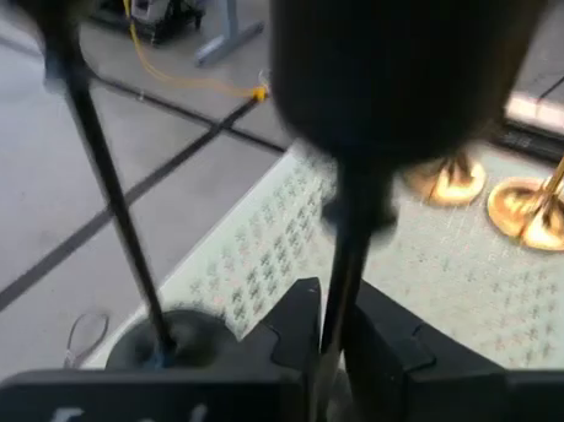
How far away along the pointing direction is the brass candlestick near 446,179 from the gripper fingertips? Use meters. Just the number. 0.19
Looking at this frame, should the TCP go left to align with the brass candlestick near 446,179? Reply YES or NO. NO.
